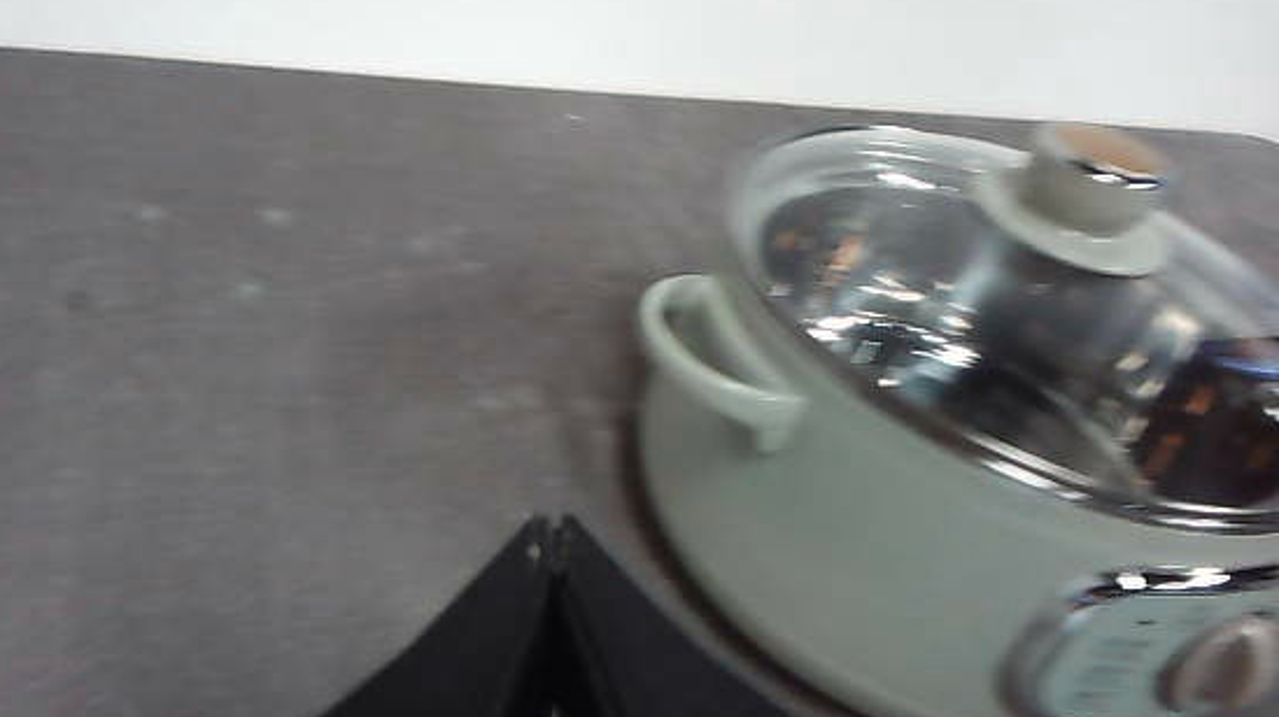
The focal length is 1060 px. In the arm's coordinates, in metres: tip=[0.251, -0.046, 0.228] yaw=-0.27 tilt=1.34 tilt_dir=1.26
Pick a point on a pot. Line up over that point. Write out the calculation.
Pot: at (884, 524)
Spot straight below the gripper: below the image
Gap right in the image ≈ 0.129 m
Gap up in the image ≈ 0.150 m
Image right, in the arm's axes = (cos(yaw), sin(yaw)) = (cos(-0.27), sin(-0.27)) = (0.964, -0.267)
Image up, in the arm's axes = (-sin(yaw), cos(yaw)) = (0.267, 0.964)
Move = gap right × image right + gap up × image up = 0.129 × (0.964, -0.267) + 0.150 × (0.267, 0.964) = (0.164, 0.110) m
Target = tip + move = (0.251, -0.046) + (0.164, 0.110) = (0.415, 0.064) m
Distance to move = √(0.164² + 0.110²) = 0.197 m
Lined up to begin with (within 0.02 m)? 0.197 ≥ 0.02, so no
